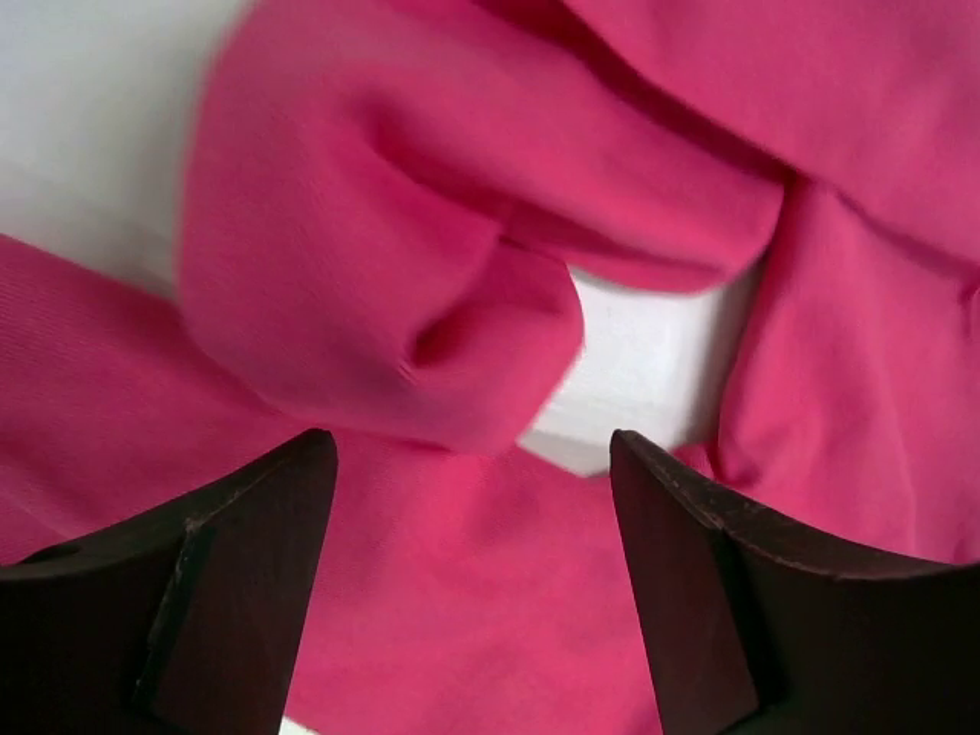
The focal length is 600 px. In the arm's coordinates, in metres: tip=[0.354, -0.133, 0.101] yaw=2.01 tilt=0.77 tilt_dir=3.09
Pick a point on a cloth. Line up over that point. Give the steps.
Cloth: at (431, 153)
Spot straight below the gripper: (420, 401)
Error right in the image ~ 0.009 m
Error up in the image ~ 0.074 m
Image right, in the arm's axes = (cos(yaw), sin(yaw)) = (cos(2.01), sin(2.01)) = (-0.425, 0.905)
Image up, in the arm's axes = (-sin(yaw), cos(yaw)) = (-0.905, -0.425)
Move = error right * image right + error up * image up = 0.009 * (-0.425, 0.905) + 0.074 * (-0.905, -0.425) = (-0.071, -0.023) m
Goal = tip + move = (0.354, -0.133) + (-0.071, -0.023) = (0.283, -0.156) m
Length of the move = sqrt((-0.071)**2 + (-0.023)**2) = 0.075 m
Lined up before moving (within 0.02 m)? 0.075 >= 0.02, so no
